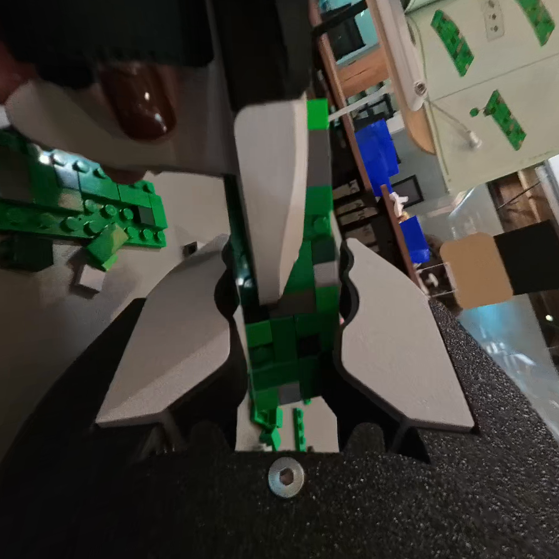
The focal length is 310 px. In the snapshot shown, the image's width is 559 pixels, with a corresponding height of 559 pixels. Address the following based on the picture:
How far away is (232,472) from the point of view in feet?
0.170

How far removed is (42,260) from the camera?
92 mm

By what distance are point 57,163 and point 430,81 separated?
355 millimetres

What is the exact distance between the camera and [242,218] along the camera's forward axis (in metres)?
0.091

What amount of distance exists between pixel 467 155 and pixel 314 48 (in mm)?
1894

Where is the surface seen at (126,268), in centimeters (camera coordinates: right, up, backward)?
(-6.2, 0.5, -12.8)

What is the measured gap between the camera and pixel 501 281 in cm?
140.5

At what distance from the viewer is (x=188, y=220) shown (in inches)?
6.86

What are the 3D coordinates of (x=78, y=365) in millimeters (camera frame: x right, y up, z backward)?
(-46, -19, -74)

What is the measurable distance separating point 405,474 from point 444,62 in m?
0.391

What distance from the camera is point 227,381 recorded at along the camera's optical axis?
72 millimetres

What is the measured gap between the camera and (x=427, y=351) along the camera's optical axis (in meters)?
0.076

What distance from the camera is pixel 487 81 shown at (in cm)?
31.0

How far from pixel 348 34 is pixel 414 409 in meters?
3.472

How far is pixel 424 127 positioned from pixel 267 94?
34.7cm

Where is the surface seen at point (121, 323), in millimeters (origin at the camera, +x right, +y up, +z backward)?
(-42, -11, -85)

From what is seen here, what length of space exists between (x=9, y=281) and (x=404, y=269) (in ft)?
5.551

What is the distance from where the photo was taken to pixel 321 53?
5.659 ft
